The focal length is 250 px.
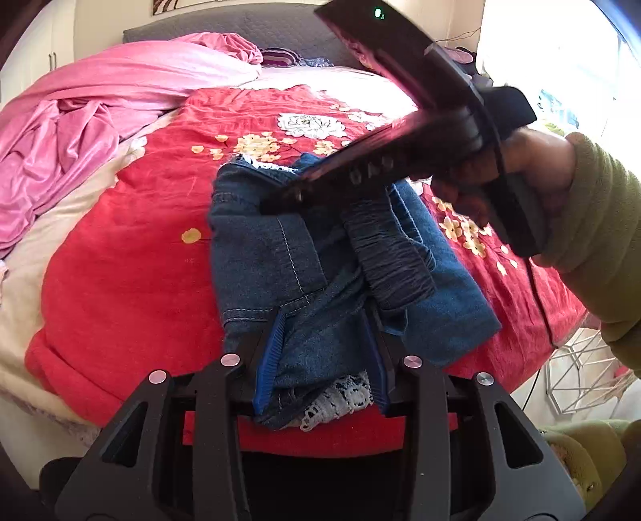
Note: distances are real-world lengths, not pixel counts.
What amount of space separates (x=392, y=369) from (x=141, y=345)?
0.473ft

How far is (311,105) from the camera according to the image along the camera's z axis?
49.7 centimetres

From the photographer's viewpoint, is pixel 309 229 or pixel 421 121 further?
pixel 309 229

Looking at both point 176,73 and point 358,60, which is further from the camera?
point 358,60

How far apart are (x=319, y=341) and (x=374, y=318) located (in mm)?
28

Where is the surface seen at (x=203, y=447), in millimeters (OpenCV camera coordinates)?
(-28, 46, 41)

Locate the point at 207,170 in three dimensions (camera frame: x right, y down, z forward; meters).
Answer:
(-0.134, -0.102, 0.261)

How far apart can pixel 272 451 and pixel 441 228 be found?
23.4 cm

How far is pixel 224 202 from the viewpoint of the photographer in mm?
155

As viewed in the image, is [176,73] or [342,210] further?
[176,73]

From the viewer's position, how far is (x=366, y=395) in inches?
4.28

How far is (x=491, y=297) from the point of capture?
0.181 m

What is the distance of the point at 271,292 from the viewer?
0.402 ft

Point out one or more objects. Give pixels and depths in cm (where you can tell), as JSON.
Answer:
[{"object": "olive sleeve", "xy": [600, 241]}, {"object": "elastic waistband", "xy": [392, 257], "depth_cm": 12.8}, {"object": "denim pants", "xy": [280, 249], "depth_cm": 13.0}, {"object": "red floral blanket", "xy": [120, 261], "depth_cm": 15.6}]

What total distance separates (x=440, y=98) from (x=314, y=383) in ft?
0.465

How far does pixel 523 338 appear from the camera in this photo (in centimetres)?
16.5

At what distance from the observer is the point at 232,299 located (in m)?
0.123

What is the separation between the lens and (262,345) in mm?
88
